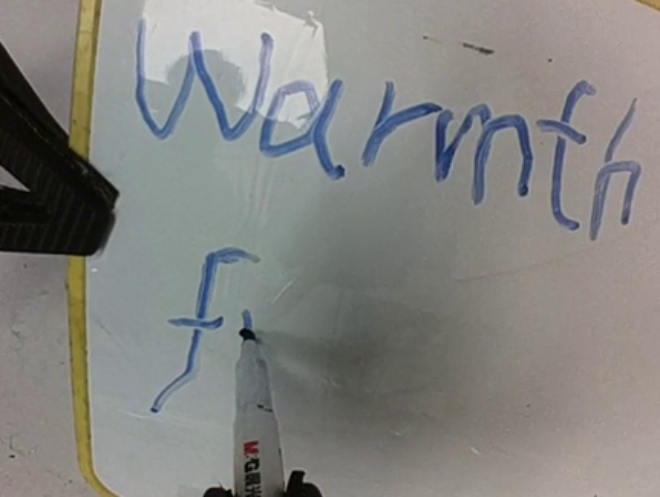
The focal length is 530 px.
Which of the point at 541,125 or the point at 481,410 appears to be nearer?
the point at 541,125

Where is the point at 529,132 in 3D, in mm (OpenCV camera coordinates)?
(48, -27, 119)

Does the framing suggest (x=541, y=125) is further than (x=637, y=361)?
No

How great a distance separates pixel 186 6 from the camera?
0.11 metres

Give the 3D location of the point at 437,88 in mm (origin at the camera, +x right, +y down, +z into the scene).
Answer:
(25, -36, 116)

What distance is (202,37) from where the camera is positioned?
0.11m

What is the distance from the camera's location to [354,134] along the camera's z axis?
0.398ft

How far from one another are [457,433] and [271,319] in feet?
0.23

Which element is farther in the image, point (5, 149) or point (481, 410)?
point (481, 410)

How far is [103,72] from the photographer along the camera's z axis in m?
0.12

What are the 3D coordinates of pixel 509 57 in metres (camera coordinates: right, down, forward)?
(0.042, -0.043, 0.112)

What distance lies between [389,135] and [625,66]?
0.06 m

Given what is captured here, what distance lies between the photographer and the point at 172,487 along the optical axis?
0.17 meters

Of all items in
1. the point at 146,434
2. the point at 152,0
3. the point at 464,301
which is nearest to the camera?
the point at 152,0

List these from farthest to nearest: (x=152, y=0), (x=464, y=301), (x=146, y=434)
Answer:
(x=146, y=434)
(x=464, y=301)
(x=152, y=0)

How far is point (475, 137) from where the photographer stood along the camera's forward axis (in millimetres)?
120

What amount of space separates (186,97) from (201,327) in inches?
2.52

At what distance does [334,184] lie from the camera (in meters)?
0.13

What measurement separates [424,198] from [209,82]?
0.191ft

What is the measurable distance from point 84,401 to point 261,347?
2.69 inches

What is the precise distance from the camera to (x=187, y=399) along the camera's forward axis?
0.16 metres

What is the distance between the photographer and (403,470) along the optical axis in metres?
0.16

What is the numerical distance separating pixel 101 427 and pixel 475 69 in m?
0.16
